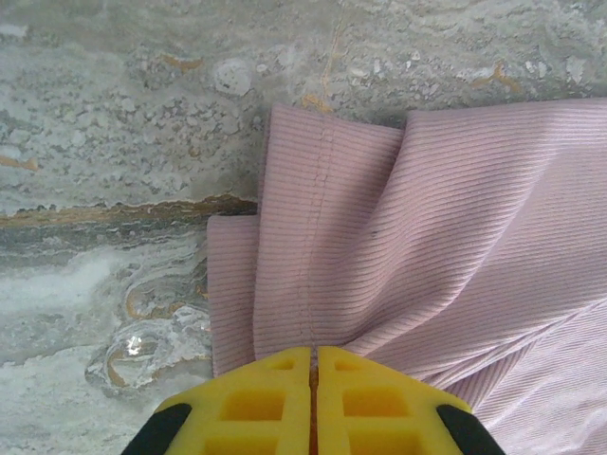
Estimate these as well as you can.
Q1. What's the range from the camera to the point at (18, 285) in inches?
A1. About 4.2 inches

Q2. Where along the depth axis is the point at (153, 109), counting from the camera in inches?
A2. About 4.0 inches

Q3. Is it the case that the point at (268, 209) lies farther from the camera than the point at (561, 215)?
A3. No

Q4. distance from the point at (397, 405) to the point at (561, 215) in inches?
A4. About 4.8 inches

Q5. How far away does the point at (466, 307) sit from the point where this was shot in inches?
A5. About 5.3 inches

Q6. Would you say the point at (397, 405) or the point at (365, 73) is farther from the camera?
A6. The point at (365, 73)

